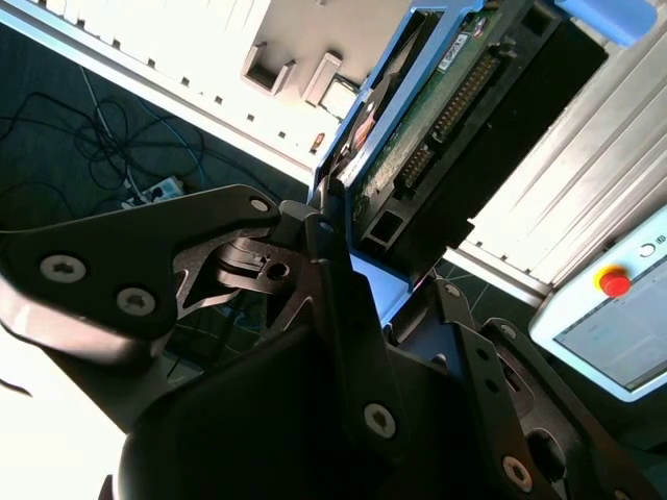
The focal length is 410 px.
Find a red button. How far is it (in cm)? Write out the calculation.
Position in the image: (615, 283)
Edges: (605, 274), (625, 294)
Apparent size = √((625 − 605)² + (294 − 274)²) = 28 px
Physical size ≈ 3.1 cm
Depth = focal length × physical size ÷ apparent size = 410 × 3.1 ÷ 28 = 45.4 cm
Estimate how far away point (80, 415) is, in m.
0.063
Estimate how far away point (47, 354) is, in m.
0.064
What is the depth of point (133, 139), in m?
1.366
